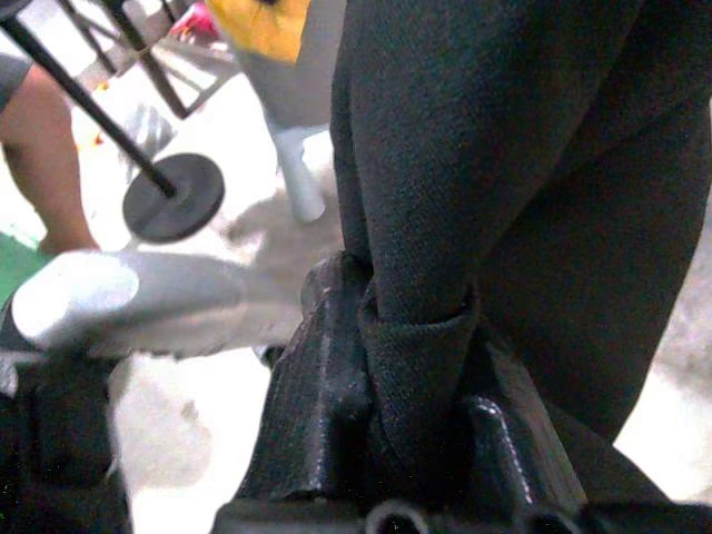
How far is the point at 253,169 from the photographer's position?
1.19m

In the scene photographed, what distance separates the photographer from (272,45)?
63.6 centimetres

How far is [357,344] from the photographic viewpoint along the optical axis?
0.06 m

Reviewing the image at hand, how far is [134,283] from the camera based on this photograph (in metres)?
0.35

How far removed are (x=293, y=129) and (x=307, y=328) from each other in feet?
2.72

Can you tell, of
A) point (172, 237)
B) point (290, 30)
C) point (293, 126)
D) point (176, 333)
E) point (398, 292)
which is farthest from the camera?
point (172, 237)

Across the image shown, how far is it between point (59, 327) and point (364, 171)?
339mm

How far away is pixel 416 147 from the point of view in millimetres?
53

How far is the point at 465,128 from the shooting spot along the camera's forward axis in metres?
0.05

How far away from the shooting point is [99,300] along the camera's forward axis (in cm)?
33.1

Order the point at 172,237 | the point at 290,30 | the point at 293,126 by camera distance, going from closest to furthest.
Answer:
the point at 290,30
the point at 293,126
the point at 172,237

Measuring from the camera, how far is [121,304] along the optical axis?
0.34m

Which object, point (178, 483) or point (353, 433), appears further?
point (178, 483)

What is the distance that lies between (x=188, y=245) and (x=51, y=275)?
0.81m

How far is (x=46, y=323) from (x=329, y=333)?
1.086 ft

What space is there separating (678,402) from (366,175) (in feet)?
3.03

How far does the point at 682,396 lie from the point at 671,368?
47 mm

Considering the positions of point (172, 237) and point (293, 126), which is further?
point (172, 237)

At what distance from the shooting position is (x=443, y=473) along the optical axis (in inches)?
2.40

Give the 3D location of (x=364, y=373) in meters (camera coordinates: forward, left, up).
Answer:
(0.060, -0.001, -0.015)

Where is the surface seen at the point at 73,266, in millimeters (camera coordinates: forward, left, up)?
(334, 210, -4)

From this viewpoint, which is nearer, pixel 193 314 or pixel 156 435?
pixel 193 314

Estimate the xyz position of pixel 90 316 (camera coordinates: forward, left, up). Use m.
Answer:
(0.326, 0.193, -0.040)
